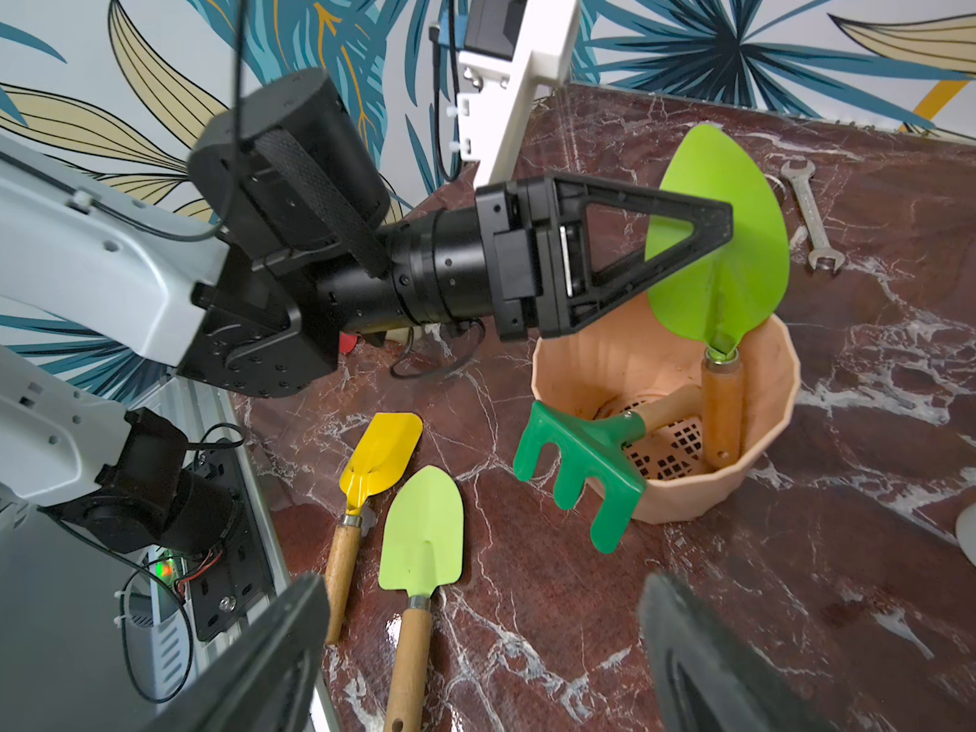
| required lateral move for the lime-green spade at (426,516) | Left |
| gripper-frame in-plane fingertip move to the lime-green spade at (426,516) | Left by 2.0 inches, down by 7.2 inches |
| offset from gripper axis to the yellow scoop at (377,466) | Left by 3.9 inches, down by 6.3 inches |
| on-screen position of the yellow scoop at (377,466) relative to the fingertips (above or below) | Above |
